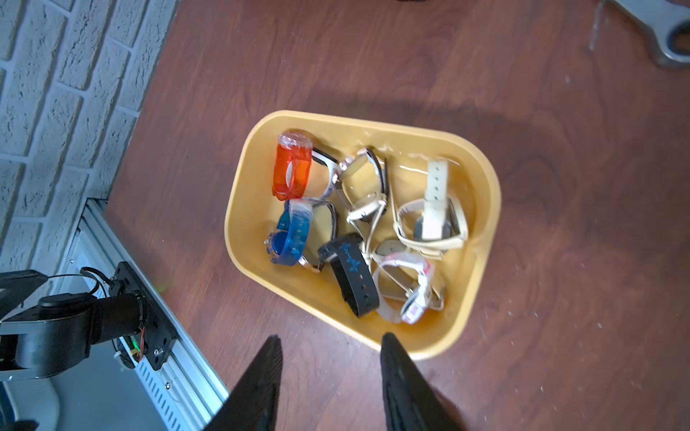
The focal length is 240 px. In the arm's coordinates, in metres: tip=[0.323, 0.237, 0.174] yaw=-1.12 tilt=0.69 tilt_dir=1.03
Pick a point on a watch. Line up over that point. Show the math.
Watch: pixel (341, 253)
Where the gripper would land: (401, 284)
Error right in the image ~ -0.042 m
Error up in the image ~ 0.029 m
Image right, in the arm's axes = (cos(yaw), sin(yaw)) = (cos(-1.12), sin(-1.12)) = (0.436, -0.900)
Image up, in the arm's axes = (-sin(yaw), cos(yaw)) = (0.900, 0.436)
Move = error right * image right + error up * image up = -0.042 * (0.436, -0.900) + 0.029 * (0.900, 0.436) = (0.008, 0.050) m
Goal = tip + move = (0.323, 0.237) + (0.008, 0.050) = (0.331, 0.287) m
Distance to move = sqrt(0.008**2 + 0.050**2) = 0.051 m
Lined up already (within 0.02 m)? 0.051 >= 0.02, so no
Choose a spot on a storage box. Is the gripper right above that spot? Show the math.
Storage box: pixel (406, 146)
Where the gripper would land: (401, 284)
Error right in the image ~ 0.012 m
Error up in the image ~ 0.117 m
Image right, in the arm's axes = (cos(yaw), sin(yaw)) = (cos(-1.12), sin(-1.12)) = (0.436, -0.900)
Image up, in the arm's axes = (-sin(yaw), cos(yaw)) = (0.900, 0.436)
Move = error right * image right + error up * image up = 0.012 * (0.436, -0.900) + 0.117 * (0.900, 0.436) = (0.111, 0.040) m
Goal = tip + move = (0.323, 0.237) + (0.111, 0.040) = (0.434, 0.277) m
Distance to move = sqrt(0.111**2 + 0.040**2) = 0.118 m
Lined up (within 0.02 m)? 0.118 >= 0.02, so no
